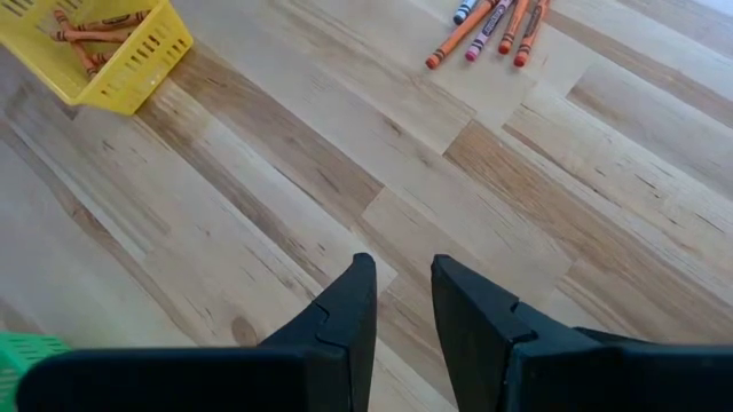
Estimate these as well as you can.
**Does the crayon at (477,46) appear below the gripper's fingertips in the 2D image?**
Nope.

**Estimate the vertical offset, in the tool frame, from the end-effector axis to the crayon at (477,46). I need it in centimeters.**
The up/down move of the end effector in its own frame that lines it up with the crayon at (477,46) is 7.1 centimeters up.

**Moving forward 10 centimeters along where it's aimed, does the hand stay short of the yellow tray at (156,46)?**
Yep

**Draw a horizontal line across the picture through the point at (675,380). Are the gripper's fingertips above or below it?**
In the picture, the gripper's fingertips are above the point at (675,380).

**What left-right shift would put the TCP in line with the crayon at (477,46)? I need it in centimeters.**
Seen from the wrist camera, the crayon at (477,46) is offset from the fingertips by 6.8 centimeters to the right.

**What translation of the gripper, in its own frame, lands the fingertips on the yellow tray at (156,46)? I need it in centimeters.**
The TCP reaches the yellow tray at (156,46) after a tool-frame translation of 18.8 centimeters to the left, 7.3 centimeters up and 23.0 centimeters forward.

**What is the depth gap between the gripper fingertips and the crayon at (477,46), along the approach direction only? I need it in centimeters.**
Measured along the approach axis, the fingertips are short of the crayon at (477,46) by 21.6 centimeters.

